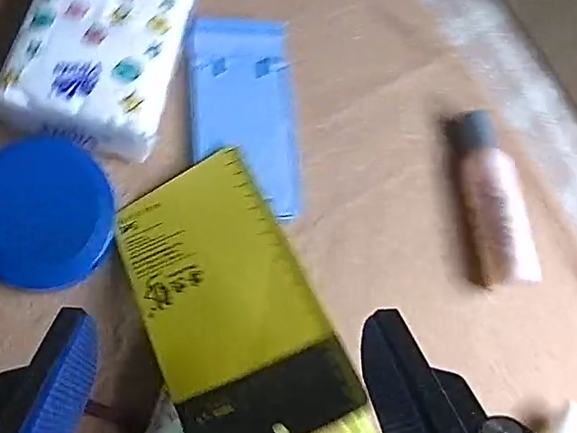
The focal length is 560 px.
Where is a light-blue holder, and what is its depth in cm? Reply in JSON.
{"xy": [242, 108], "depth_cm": 20.3}
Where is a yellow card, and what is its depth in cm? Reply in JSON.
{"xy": [215, 263], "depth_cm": 16.6}
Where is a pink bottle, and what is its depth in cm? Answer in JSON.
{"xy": [497, 199], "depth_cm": 19.7}
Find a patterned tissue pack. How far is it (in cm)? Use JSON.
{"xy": [101, 40], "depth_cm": 17.4}
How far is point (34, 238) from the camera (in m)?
0.165
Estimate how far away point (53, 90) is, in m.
0.166
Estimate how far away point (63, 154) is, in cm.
17.5
